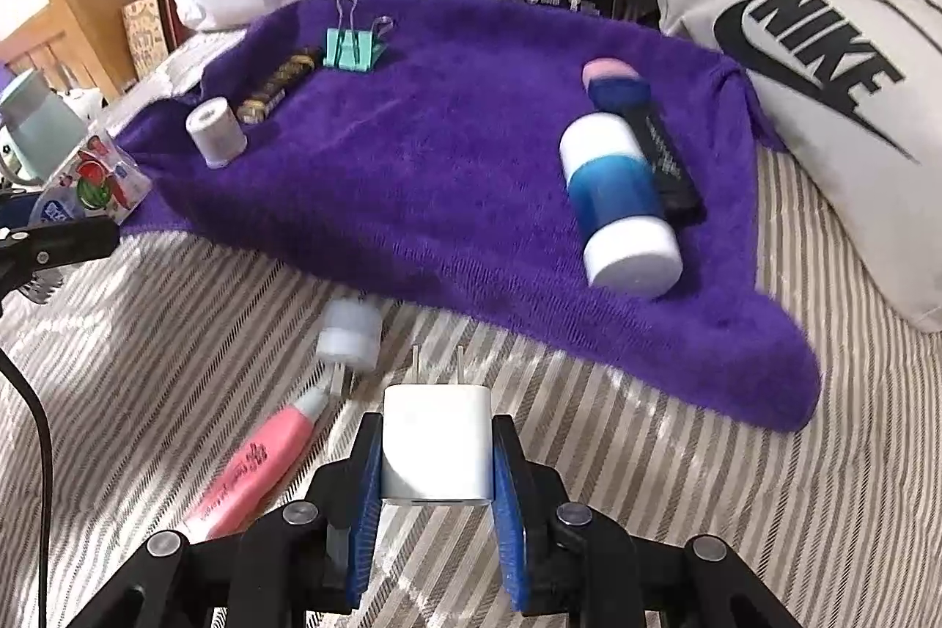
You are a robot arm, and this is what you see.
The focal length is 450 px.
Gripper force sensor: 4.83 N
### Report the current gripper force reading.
The gripper force reading is 4.83 N.

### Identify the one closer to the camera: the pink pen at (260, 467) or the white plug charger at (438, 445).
The white plug charger

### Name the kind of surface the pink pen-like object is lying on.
A striped cloth

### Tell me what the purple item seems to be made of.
It seems to be made of soft, fuzzy fabric.

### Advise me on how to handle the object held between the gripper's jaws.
Grip it by its sides and set it down gently so the metal prongs don't bend.

